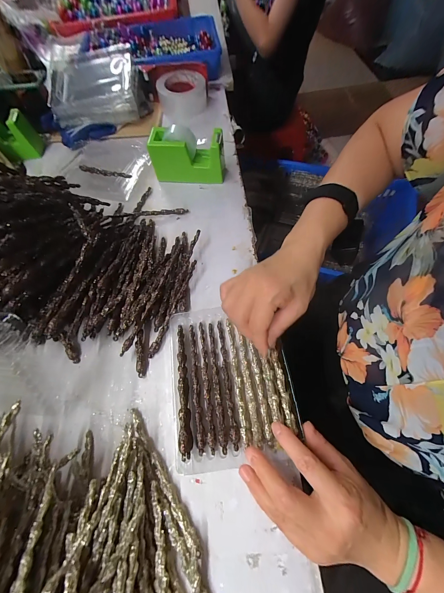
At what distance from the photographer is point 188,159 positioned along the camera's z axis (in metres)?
0.423

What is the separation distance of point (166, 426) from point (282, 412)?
13.7 centimetres

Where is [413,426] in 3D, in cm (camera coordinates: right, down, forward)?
(16.3, 11.1, 20.6)

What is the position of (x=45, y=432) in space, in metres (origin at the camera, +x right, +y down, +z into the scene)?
(-0.214, 0.165, 0.293)

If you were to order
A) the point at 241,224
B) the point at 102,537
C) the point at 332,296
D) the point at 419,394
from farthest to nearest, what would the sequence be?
the point at 332,296
the point at 241,224
the point at 102,537
the point at 419,394

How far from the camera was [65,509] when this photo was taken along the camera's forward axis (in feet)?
0.695

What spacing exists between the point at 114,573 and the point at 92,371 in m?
0.197

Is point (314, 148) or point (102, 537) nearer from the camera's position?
point (102, 537)

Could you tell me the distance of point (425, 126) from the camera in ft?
0.838

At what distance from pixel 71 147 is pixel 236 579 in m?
0.750

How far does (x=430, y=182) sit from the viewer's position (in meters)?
0.283

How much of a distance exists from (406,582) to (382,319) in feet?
0.766

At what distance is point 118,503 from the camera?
0.233 meters

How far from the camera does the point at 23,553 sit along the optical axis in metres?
0.185

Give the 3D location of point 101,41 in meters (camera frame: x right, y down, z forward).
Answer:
(-0.322, -0.681, 0.642)

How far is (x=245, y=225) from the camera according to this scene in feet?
1.367

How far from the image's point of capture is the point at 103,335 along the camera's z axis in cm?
34.0

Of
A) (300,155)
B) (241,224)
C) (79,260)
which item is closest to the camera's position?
(79,260)

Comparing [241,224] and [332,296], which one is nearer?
[241,224]

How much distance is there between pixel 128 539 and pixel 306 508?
0.160 m

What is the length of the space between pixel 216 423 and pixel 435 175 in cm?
37.6

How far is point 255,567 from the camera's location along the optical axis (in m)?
0.231
